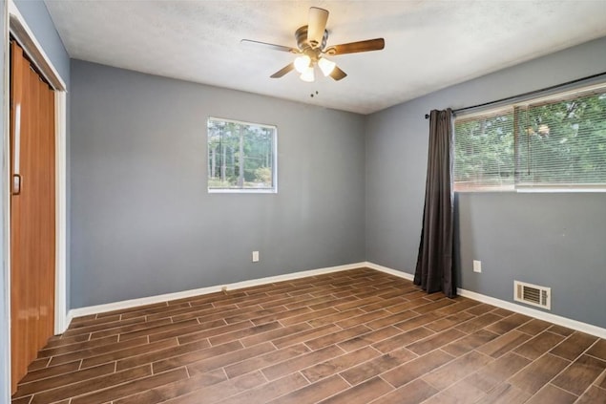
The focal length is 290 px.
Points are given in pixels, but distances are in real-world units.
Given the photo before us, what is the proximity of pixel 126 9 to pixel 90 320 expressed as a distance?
2626 millimetres

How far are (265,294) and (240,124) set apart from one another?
2112 mm

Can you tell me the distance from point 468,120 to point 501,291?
6.24ft

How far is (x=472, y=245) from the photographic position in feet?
10.6

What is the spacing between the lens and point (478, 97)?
3.18m

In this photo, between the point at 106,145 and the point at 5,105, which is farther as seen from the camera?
the point at 106,145

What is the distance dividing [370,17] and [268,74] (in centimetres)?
135

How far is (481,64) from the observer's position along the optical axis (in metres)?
2.85

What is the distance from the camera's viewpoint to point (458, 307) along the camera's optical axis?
9.85 feet

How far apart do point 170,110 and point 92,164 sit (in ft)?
3.12

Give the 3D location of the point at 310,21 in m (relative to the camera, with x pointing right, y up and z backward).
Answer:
(0.05, 1.13, -1.82)

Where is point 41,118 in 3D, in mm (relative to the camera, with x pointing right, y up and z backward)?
(-1893, 601, -2105)

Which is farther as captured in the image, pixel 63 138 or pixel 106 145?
pixel 106 145

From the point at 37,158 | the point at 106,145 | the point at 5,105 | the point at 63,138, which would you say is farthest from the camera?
the point at 106,145

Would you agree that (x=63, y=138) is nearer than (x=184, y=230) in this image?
Yes

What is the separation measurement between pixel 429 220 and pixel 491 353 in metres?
1.67

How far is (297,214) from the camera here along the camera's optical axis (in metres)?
4.07

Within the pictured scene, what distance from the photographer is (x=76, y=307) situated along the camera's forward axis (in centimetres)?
277

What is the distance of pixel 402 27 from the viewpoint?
2225mm

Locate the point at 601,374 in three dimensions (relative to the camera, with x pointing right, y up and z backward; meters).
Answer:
(1.94, -1.12, -1.88)

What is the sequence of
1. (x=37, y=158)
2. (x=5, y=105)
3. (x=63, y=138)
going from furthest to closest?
(x=63, y=138) > (x=37, y=158) > (x=5, y=105)

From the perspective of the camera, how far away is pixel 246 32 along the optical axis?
2.30 meters

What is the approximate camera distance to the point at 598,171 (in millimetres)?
2396
